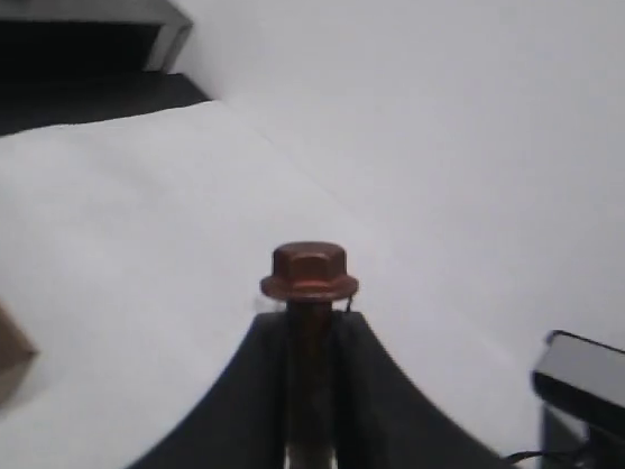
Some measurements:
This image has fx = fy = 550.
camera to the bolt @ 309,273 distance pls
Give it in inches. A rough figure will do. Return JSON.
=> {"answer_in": 4}
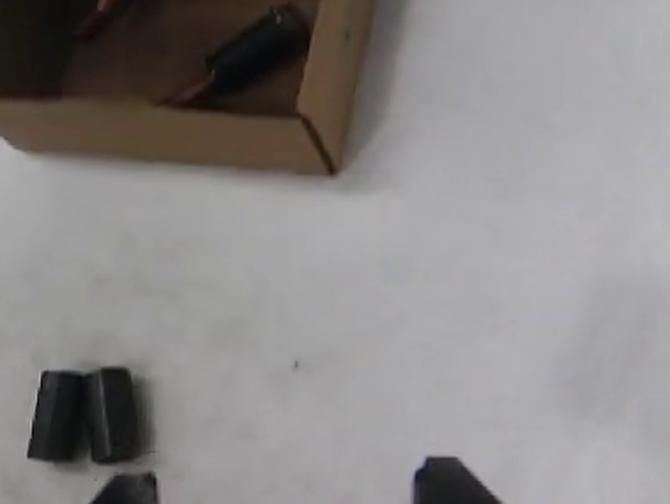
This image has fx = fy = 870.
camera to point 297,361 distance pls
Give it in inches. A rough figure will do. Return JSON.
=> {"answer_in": 13}
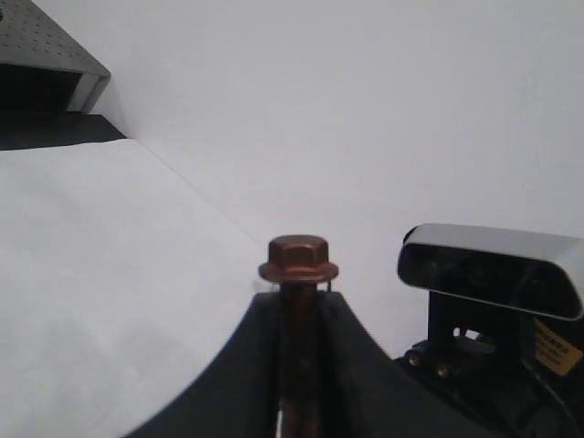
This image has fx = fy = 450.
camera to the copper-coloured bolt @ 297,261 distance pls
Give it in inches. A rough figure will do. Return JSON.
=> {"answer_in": 4}
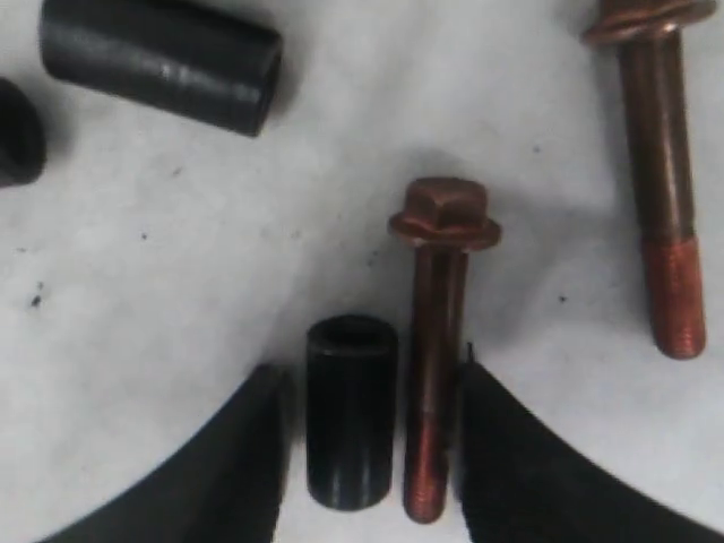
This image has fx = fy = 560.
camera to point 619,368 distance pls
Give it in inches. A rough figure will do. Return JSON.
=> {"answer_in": 5}
